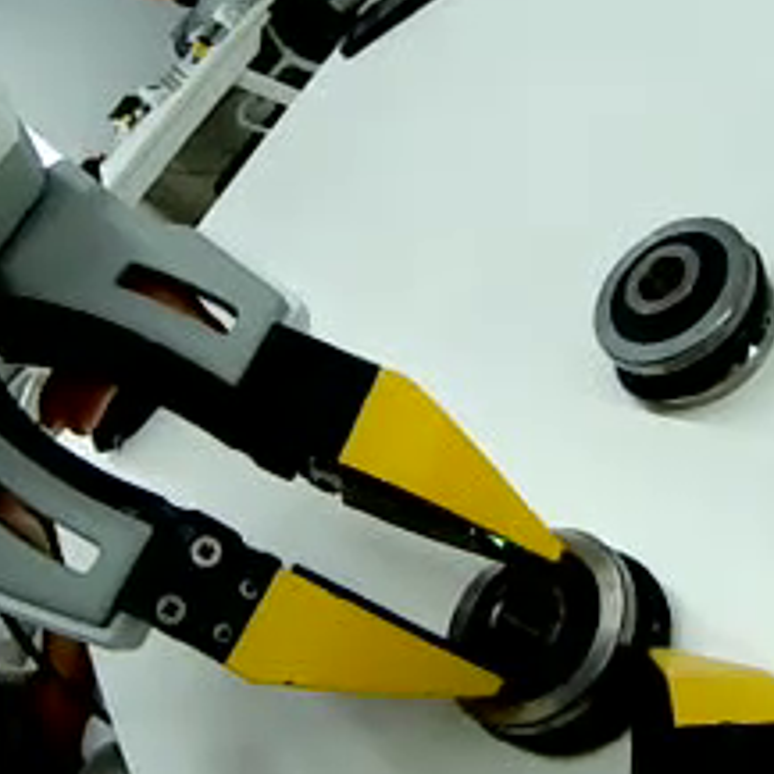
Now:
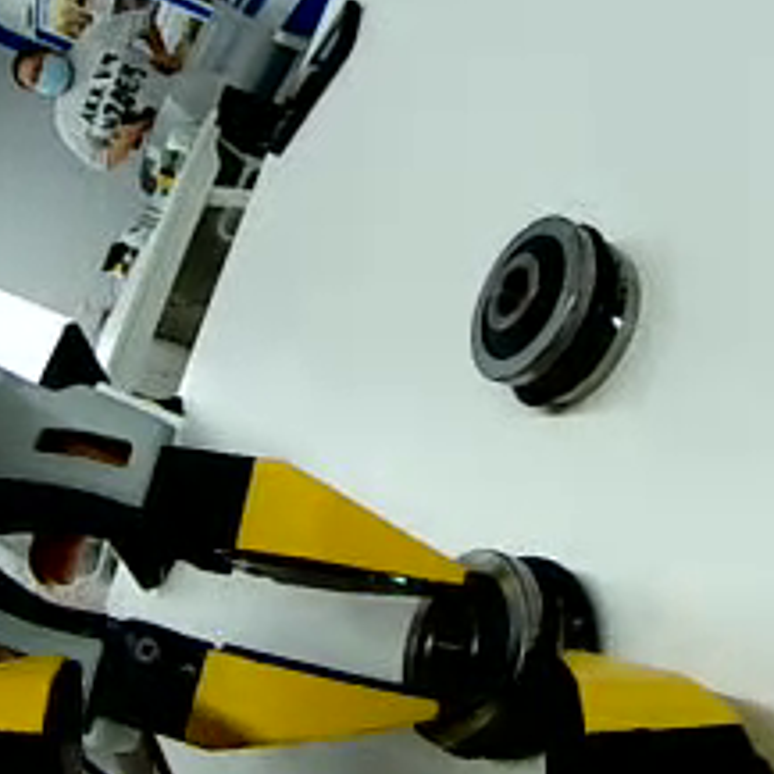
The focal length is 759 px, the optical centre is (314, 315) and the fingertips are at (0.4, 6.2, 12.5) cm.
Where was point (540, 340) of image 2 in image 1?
[685, 338]
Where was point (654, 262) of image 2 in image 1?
out of view
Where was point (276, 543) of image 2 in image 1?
[382, 467]
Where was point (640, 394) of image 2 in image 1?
[759, 418]
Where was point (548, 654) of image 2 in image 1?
[639, 652]
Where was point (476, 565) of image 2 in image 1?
[570, 545]
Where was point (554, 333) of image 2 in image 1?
[703, 336]
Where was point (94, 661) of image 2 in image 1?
[134, 549]
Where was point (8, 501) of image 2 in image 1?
[67, 335]
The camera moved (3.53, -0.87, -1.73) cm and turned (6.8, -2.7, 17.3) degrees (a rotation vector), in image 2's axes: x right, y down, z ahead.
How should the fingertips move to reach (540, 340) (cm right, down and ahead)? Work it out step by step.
Same point in image 1: (685, 338)
Lens distortion: too large to triangulate
Depth: about 15.7 cm
Right of the camera = (x - centre x) * depth / focal length = (540 - 314) * 15.7 / 759 = 4.7 cm
Down from the camera = (y - centre y) * depth / focal length = (340 - 315) * 15.7 / 759 = 0.5 cm
Offset = (right, down, depth) - fingertips = (4.7, 0.5, 15.7) - (0.4, 6.2, 12.5) = (4.3, -5.7, 3.2) cm
Between the fingers? no
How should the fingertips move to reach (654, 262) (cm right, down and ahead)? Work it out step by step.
Same point in image 1: out of view, so can't triangulate
Depth: about 15.8 cm
Right of the camera: about 7.6 cm
Down from the camera: about -1.2 cm
Offset = (right, down, depth) - fingertips = (7.6, -1.2, 15.8) - (0.4, 6.2, 12.5) = (7.2, -7.4, 3.3) cm
Between the fingers? no
